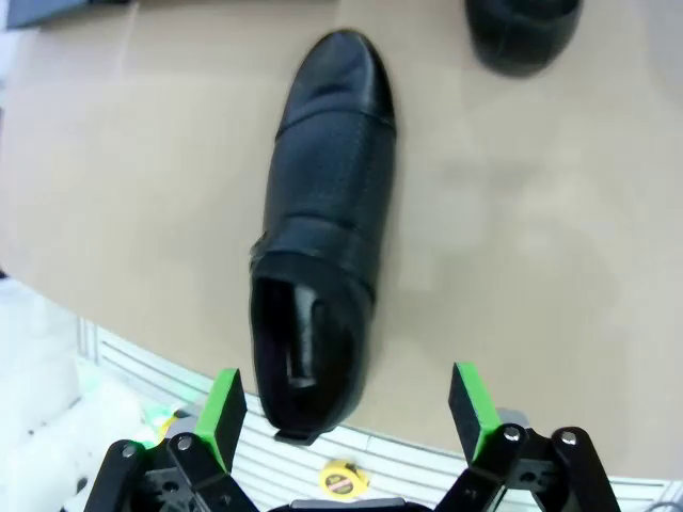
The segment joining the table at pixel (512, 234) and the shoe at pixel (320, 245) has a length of 140 millimetres.
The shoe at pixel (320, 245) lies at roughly 199 millimetres from the camera.
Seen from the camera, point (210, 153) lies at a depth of 299 millimetres.
